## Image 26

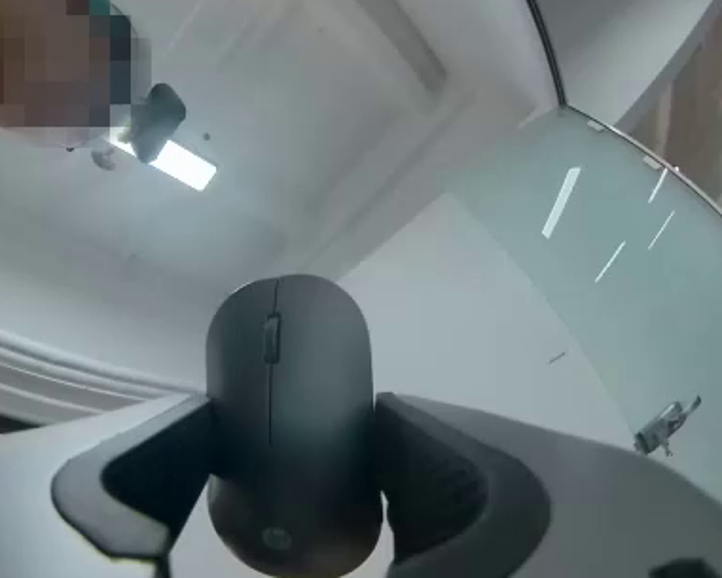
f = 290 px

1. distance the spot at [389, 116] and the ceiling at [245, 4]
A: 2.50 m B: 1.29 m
B: 1.29 m
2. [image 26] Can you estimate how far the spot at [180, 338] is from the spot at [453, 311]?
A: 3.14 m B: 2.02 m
B: 2.02 m
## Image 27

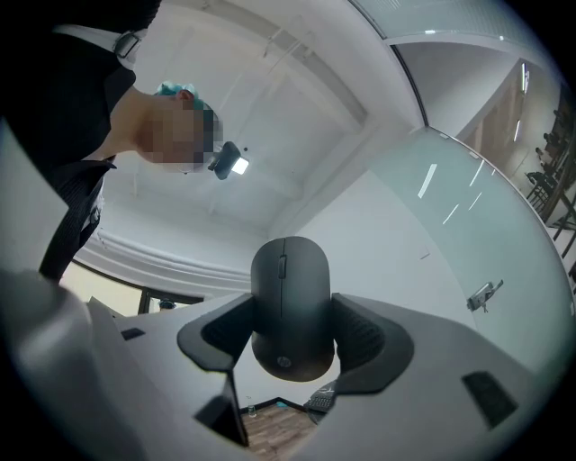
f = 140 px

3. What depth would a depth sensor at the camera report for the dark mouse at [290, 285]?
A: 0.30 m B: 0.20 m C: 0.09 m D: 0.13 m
C: 0.09 m
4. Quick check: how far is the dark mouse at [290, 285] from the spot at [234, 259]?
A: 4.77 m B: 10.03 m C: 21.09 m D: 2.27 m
D: 2.27 m
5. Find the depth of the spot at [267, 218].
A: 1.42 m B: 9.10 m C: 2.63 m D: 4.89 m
C: 2.63 m
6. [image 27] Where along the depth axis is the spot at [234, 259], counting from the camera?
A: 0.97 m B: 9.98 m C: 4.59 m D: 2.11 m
D: 2.11 m
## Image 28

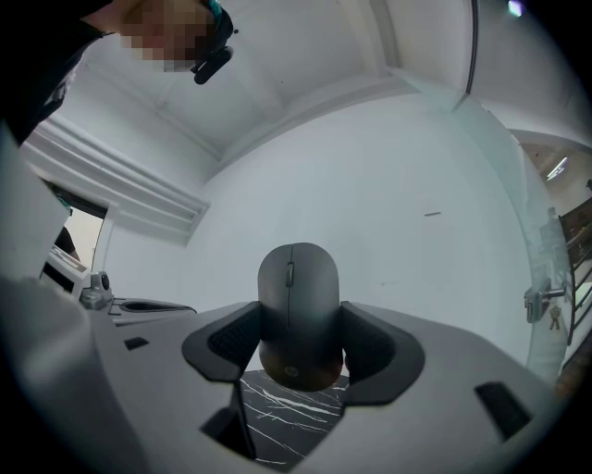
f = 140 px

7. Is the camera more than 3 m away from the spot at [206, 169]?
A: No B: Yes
A: No
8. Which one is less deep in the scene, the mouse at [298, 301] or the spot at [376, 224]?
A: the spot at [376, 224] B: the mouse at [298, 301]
B: the mouse at [298, 301]
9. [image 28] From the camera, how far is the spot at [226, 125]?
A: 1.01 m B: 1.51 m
B: 1.51 m
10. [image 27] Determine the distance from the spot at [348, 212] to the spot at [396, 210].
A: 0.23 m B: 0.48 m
B: 0.48 m
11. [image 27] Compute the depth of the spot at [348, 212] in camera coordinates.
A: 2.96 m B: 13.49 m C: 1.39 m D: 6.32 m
C: 1.39 m
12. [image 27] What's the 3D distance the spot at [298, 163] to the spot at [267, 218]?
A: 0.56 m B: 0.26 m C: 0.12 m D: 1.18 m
D: 1.18 m
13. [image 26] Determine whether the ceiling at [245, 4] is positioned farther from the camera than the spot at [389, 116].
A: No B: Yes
A: No
